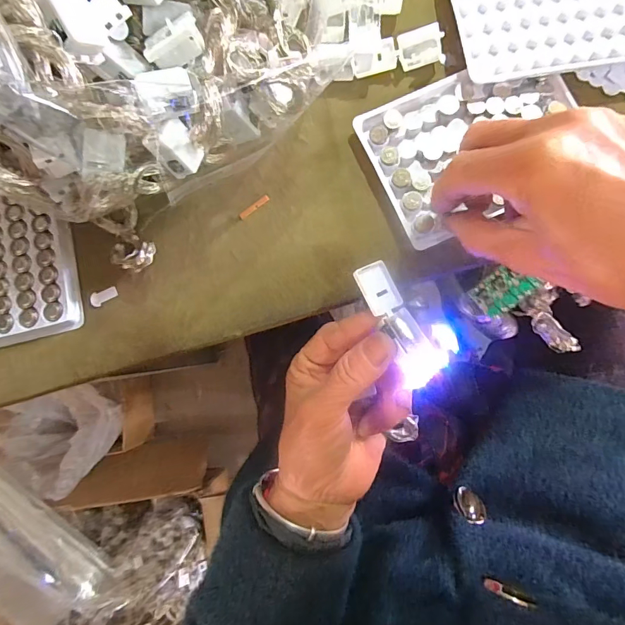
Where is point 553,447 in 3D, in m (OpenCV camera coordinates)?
(0.207, 0.115, 0.352)

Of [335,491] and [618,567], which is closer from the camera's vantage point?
[335,491]

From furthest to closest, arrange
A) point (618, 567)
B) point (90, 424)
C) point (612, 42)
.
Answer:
point (90, 424) → point (618, 567) → point (612, 42)

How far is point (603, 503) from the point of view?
0.31m

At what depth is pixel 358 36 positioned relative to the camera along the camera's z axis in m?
0.26

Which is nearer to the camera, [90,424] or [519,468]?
[519,468]

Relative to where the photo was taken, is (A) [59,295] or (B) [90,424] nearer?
(A) [59,295]

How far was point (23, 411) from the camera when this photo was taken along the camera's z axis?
853mm

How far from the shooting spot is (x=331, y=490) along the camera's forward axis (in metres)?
0.24

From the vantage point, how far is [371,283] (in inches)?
8.67

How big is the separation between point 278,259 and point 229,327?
52 millimetres

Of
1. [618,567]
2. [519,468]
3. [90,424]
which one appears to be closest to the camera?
[618,567]

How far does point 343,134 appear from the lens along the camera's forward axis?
25.5 cm

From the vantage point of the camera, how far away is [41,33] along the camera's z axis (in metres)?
0.16

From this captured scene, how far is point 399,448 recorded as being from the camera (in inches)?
14.45

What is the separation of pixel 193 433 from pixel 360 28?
900 millimetres

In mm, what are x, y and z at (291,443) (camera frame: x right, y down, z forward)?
(-12, 74, 237)

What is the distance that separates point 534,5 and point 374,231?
0.581 feet

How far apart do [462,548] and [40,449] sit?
0.91 meters

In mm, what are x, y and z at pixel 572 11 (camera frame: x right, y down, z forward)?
(163, -190, 243)

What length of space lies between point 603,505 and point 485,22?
356 millimetres

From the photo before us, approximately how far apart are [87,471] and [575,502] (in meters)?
0.80

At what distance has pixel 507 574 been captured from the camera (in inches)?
10.75
